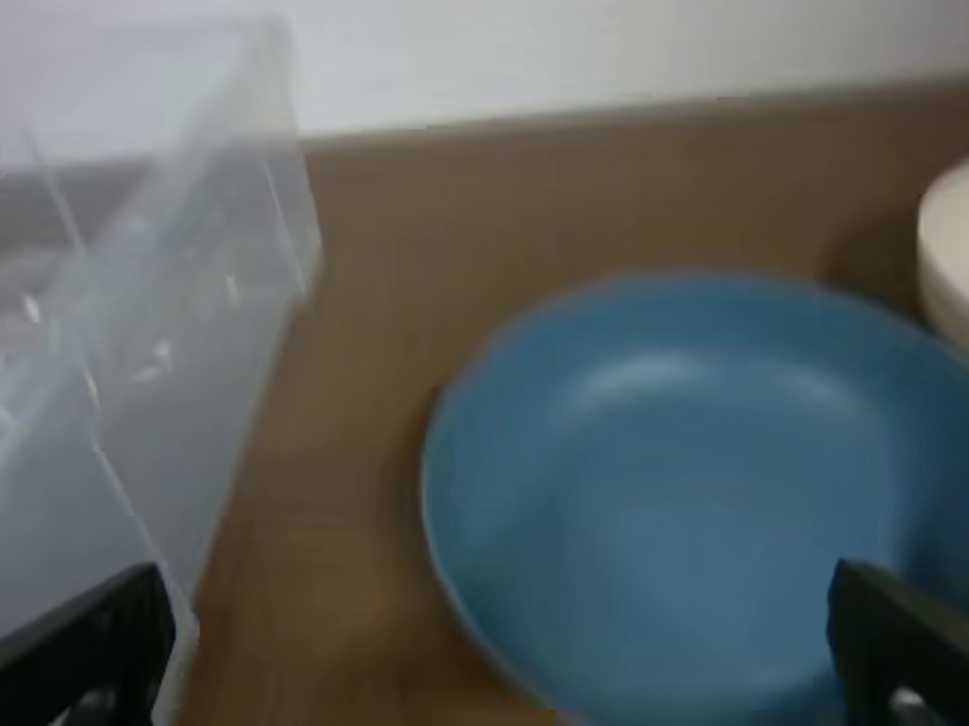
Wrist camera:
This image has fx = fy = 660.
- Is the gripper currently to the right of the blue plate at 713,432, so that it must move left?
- no
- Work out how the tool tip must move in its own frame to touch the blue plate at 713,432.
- 0.098 m to the right, 0.075 m down and 0.175 m forward
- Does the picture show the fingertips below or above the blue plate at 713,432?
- below
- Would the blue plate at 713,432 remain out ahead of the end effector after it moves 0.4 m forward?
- no
